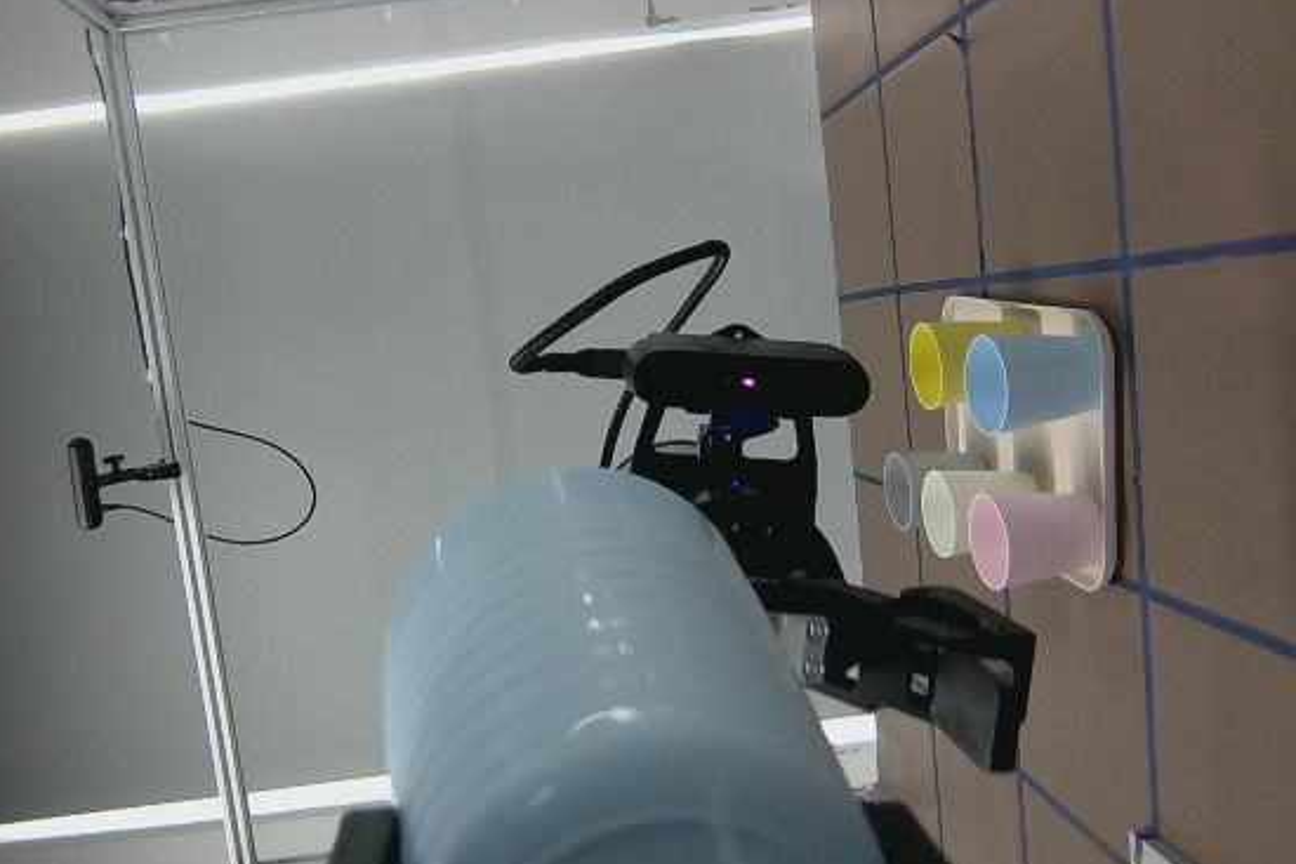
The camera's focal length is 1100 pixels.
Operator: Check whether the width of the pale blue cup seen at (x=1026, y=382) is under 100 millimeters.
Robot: yes
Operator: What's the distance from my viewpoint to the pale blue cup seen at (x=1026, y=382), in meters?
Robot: 0.798 meters
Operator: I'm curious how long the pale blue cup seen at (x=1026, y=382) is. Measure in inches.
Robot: 3.8 inches
